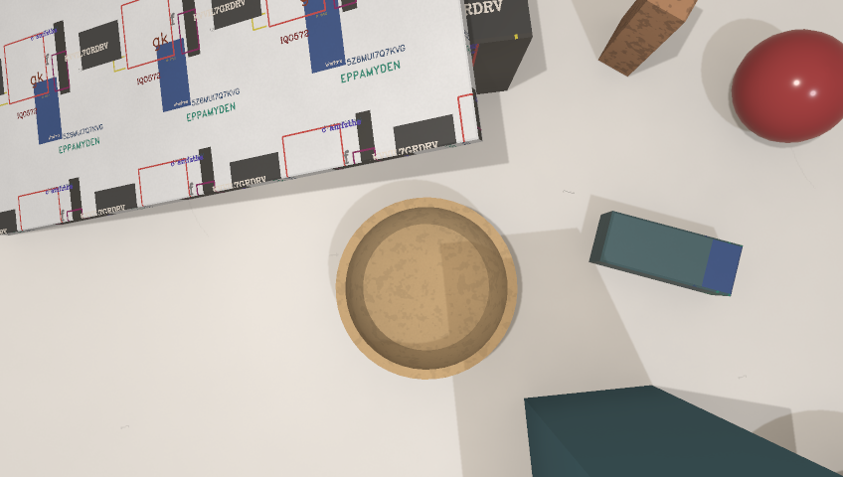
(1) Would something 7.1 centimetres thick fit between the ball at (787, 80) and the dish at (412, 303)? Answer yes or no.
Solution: yes
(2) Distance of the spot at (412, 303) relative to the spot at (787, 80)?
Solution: about 16.3 centimetres
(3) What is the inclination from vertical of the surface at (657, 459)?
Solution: about 0 deg
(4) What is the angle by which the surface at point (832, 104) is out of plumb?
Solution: about 54 deg
